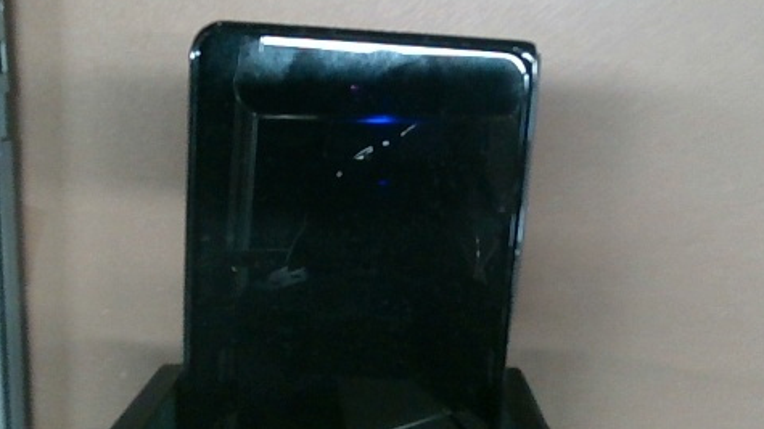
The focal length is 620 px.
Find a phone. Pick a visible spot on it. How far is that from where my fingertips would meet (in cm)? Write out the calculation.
Where the fingertips would meet: pixel (345, 391), depth ~ 16.4 cm
Phone: pixel (356, 201), depth ~ 12.3 cm
Ahead = object depth - fingertip depth = 12.3 - 16.4 = -4.1 cm
Right of the fingertips ~ 0.5 cm
Down from the fingertips ~ -5.2 cm
Total distance = sqrt(ahead**2 + right**2 + down**2) = sqrt((-4.1)**2 + 0.5**2 + (-5.2)**2) = 6.6 cm
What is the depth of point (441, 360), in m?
0.128
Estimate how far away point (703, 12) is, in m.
0.146
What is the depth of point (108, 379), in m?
0.176
